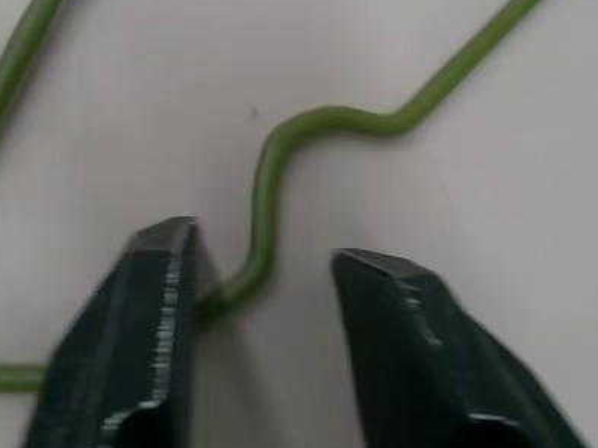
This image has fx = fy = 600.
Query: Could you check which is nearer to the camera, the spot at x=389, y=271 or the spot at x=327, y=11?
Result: The spot at x=389, y=271
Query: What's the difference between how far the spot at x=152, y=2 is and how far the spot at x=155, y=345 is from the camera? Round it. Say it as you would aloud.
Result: Five centimetres
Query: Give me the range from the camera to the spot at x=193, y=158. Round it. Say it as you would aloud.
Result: Eleven centimetres
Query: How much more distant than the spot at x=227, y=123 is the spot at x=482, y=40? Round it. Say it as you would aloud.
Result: Two centimetres
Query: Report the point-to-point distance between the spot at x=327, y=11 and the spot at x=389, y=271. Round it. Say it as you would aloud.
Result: Six centimetres
